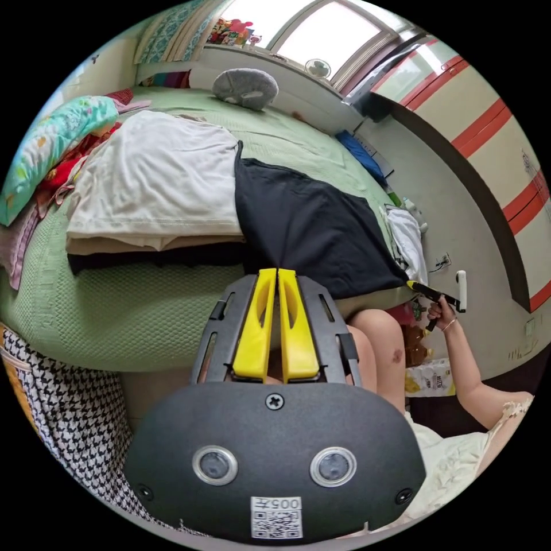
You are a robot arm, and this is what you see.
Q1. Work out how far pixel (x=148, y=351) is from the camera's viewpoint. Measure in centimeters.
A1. 19.8 cm

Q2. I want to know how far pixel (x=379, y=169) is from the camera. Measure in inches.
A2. 46.4 in

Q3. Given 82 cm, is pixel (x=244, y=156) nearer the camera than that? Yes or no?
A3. Yes

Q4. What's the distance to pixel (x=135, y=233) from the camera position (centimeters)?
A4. 15.4 cm

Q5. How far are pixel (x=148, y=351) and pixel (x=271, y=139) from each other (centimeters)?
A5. 85.9 cm

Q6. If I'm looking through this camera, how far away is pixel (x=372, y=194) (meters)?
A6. 0.864 m

